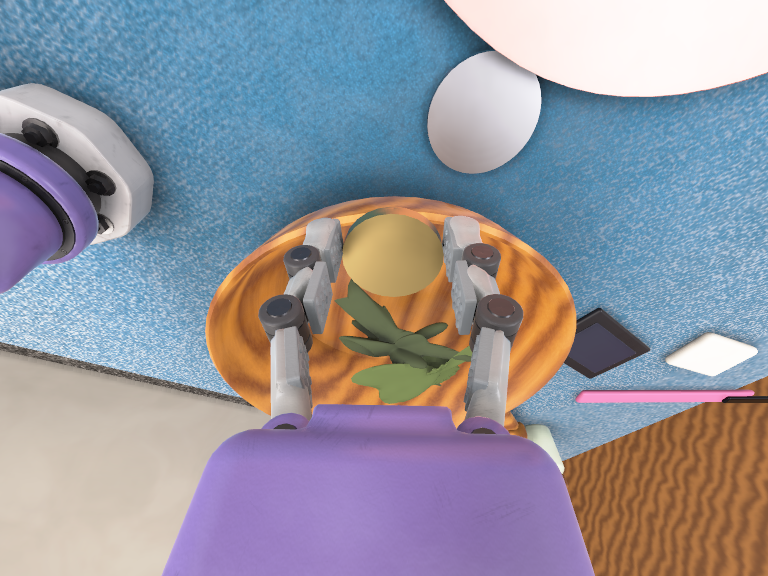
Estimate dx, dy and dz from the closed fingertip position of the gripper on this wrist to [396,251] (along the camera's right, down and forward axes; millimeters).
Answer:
(2, -1, 8)

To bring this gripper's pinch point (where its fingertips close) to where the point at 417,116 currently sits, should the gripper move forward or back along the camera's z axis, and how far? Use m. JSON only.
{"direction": "forward", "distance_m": 0.194}

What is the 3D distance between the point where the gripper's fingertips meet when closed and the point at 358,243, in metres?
0.02

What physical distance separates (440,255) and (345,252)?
0.04 meters

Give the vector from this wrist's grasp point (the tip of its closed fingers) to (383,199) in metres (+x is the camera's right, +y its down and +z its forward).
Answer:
(-0.004, -0.065, 0.161)

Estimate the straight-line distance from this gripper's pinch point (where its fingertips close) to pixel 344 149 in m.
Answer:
0.26

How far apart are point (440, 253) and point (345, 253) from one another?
0.134 feet

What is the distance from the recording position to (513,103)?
311 mm

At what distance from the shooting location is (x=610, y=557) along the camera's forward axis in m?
1.21

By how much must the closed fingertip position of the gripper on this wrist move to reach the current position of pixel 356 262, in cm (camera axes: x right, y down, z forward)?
(-1.5, 0.3, 1.3)

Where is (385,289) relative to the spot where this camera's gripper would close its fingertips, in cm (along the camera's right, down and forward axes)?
(-0.2, 1.5, 2.3)

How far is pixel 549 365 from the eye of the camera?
1.332ft

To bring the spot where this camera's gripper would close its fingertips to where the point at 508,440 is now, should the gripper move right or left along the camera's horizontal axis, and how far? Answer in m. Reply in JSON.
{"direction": "right", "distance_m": 0.019}

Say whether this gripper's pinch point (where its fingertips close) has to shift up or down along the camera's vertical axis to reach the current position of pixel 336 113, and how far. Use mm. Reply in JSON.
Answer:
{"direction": "up", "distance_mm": 159}

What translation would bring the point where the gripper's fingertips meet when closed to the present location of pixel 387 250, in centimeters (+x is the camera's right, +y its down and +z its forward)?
(-0.2, -0.2, 0.8)

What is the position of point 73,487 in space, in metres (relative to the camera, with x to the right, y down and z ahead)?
(-1.492, 0.959, 1.553)

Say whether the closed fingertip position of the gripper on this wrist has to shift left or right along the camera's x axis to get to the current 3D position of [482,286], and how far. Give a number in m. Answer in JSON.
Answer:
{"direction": "right", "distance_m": 0.028}

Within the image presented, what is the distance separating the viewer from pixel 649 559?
1110mm

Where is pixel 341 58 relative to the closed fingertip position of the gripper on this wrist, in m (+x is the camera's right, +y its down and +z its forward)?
(-0.041, -0.192, 0.161)

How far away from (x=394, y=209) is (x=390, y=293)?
4.2 cm
